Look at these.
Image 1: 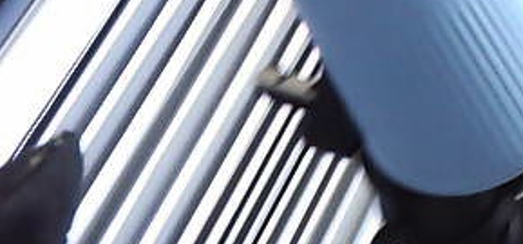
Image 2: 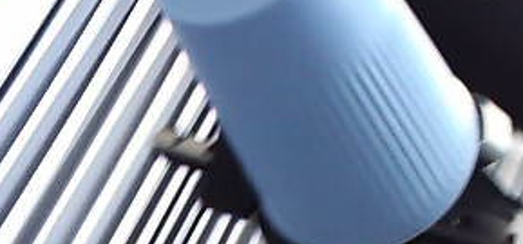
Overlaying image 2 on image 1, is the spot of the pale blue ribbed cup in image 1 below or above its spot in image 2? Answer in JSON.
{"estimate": "above"}
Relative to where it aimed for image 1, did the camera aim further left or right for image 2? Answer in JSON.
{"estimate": "right"}
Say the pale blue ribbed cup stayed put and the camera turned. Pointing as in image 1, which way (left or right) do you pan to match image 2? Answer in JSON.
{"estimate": "right"}
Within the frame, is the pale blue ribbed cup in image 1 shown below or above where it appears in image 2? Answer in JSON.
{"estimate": "above"}
